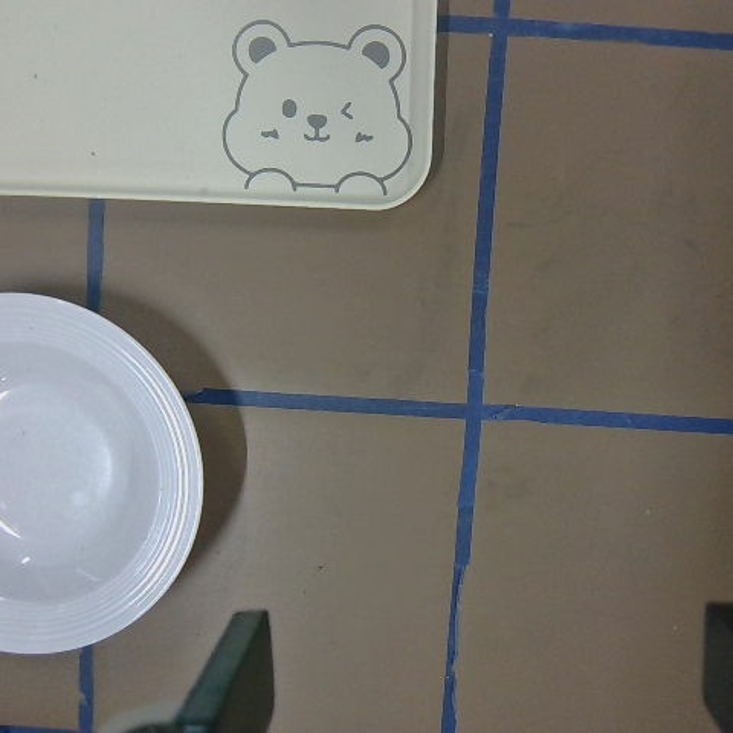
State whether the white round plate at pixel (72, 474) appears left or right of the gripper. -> Left for the white round plate.
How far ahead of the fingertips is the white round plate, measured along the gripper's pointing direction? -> 0.29 m in the pointing direction.
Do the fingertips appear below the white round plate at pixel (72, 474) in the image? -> Yes.
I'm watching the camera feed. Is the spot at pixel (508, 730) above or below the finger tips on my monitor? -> The spot at pixel (508, 730) appears below the finger tips in the picture.
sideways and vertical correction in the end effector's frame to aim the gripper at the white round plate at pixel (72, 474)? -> Move 0.24 m to the left and 0.04 m down.
